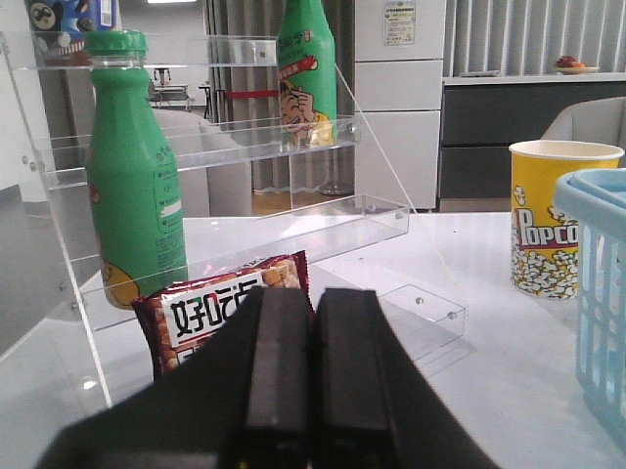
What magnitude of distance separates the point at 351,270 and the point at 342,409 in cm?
62.5

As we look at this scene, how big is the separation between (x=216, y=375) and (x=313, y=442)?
0.02m

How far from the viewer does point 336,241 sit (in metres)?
0.48

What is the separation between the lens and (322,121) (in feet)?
1.73

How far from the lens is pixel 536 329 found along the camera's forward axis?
1.713ft

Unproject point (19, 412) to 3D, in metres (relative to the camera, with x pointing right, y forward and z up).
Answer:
(-0.254, 0.416, -0.173)

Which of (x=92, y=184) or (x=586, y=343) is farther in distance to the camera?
(x=586, y=343)

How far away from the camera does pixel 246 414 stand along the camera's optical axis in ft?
0.24

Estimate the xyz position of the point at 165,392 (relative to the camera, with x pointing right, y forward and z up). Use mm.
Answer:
(-22, 72, -27)

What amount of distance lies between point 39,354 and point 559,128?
65.29 inches

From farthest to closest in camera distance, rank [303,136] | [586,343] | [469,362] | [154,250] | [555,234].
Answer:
[555,234], [303,136], [469,362], [586,343], [154,250]

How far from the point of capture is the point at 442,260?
0.71 m

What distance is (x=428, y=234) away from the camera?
82.3 centimetres

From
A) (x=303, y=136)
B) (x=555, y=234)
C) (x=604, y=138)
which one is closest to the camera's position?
(x=303, y=136)

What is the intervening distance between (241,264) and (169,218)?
0.239 ft

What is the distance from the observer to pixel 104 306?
35.7cm

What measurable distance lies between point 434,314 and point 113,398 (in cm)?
34.6

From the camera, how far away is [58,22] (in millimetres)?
429

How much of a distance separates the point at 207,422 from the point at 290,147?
45.6 cm

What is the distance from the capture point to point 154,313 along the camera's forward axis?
335mm

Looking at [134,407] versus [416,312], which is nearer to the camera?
[134,407]

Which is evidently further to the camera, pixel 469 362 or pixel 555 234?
pixel 555 234

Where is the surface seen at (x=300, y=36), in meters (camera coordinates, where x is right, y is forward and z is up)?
(-0.014, 0.503, 0.184)
